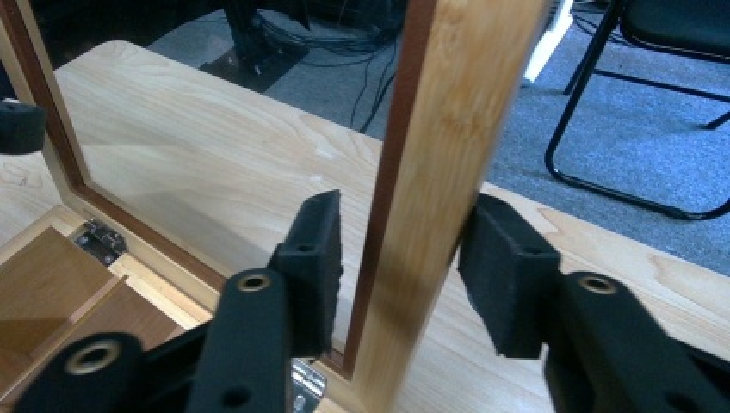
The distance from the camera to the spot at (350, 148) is 34 cm.
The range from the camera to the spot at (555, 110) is 122 cm.
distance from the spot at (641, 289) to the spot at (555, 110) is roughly 113 cm
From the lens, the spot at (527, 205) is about 29 cm away.
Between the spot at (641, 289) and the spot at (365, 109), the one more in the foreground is the spot at (641, 289).
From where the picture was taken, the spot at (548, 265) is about 7 cm away.
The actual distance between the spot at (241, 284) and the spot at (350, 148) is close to 28 cm.
